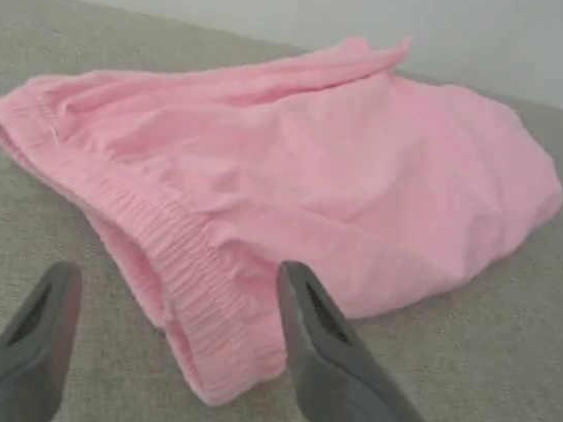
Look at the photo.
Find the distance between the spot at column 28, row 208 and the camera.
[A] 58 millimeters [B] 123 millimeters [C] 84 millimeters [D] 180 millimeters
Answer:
D
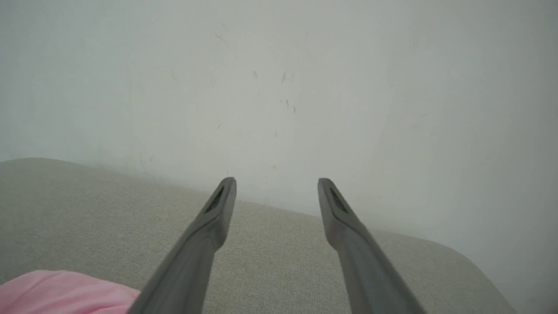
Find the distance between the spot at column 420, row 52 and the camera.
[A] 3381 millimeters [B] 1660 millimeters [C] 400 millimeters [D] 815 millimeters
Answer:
C
